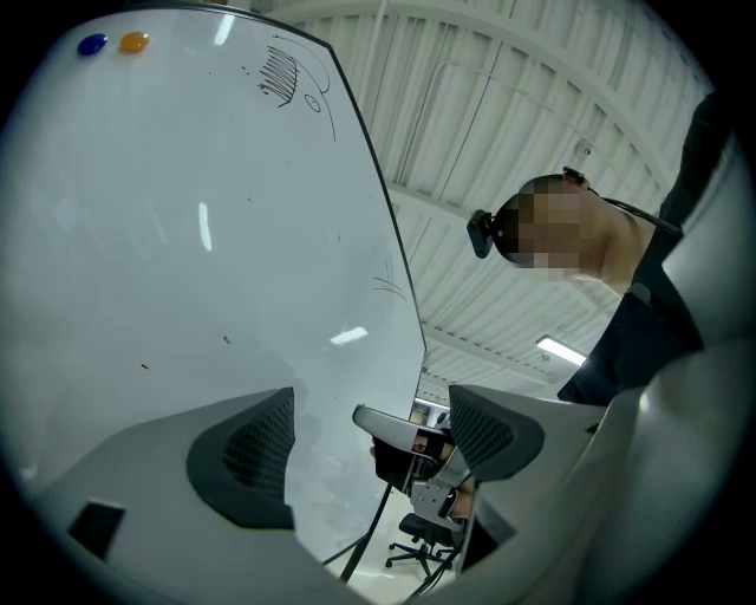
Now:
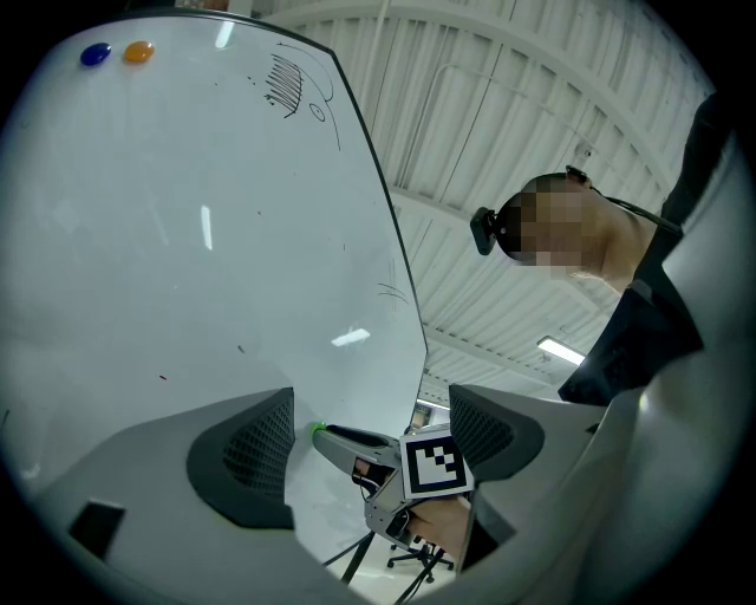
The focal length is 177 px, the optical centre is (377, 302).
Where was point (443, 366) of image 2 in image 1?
[442, 365]
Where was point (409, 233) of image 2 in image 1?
[407, 231]
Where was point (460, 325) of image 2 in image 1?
[458, 324]
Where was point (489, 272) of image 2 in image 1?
[487, 271]
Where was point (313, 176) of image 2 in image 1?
[308, 168]
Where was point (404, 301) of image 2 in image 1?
[401, 297]
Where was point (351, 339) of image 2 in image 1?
[348, 338]
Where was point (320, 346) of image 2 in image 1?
[314, 343]
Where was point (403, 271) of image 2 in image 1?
[401, 267]
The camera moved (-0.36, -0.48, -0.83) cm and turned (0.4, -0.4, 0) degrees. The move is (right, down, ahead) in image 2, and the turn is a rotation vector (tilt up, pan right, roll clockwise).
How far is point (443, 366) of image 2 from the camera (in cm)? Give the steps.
In image 1: (442, 365)
Lens distortion: small
With the camera's turn undone = (442, 365) rotated by (-0.4, 0.4, 0) degrees = (444, 367)
Shift in x = 444 - 443 = 1 px, too small to triangulate
Estimated depth ≈ 297.6 cm
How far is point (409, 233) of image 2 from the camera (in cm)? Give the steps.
In image 1: (407, 231)
Lens distortion: small
With the camera's turn undone = (407, 231) rotated by (-0.4, 0.4, 0) degrees = (408, 232)
Shift in x = 408 - 409 = -1 px, too small to triangulate
Estimated depth ≈ 156.0 cm
